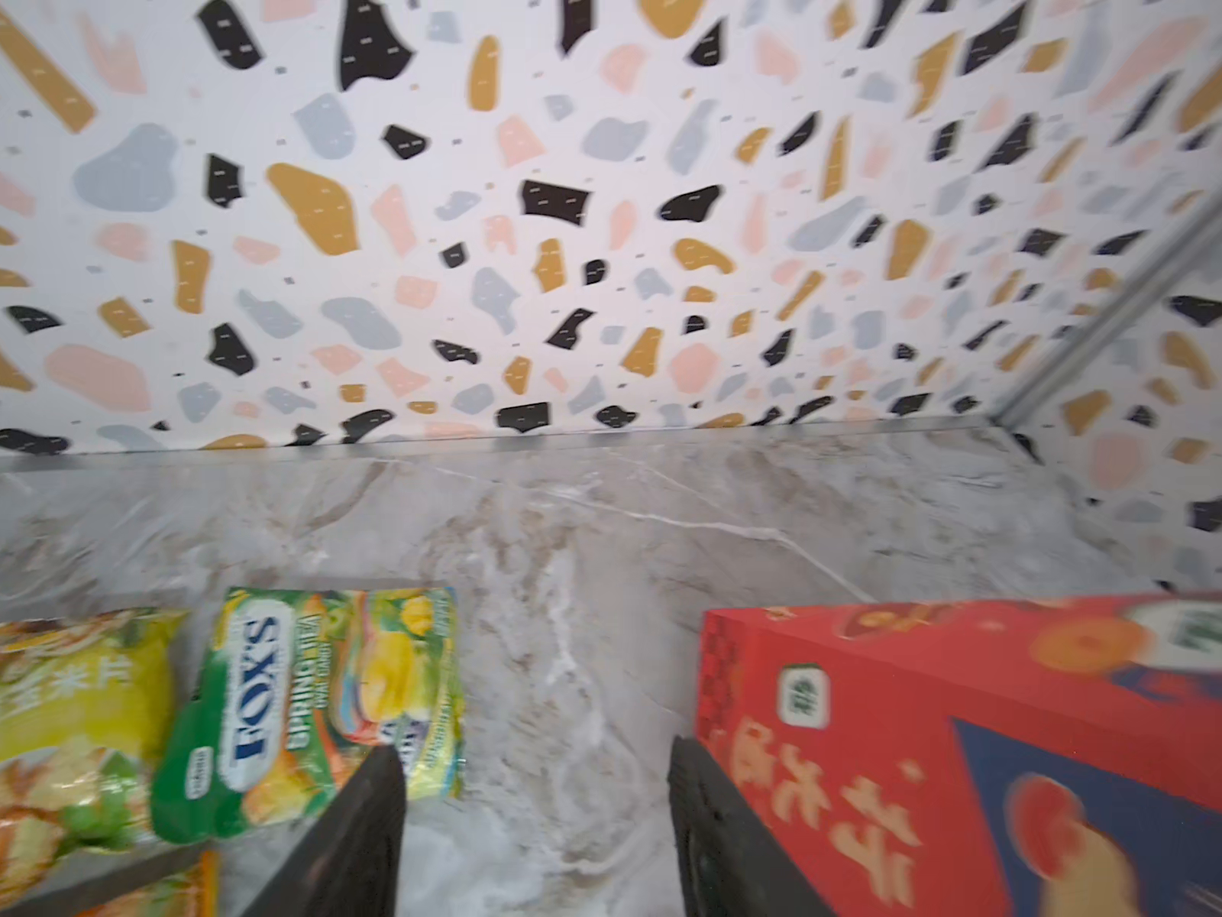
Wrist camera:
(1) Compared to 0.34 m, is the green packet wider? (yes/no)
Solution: no
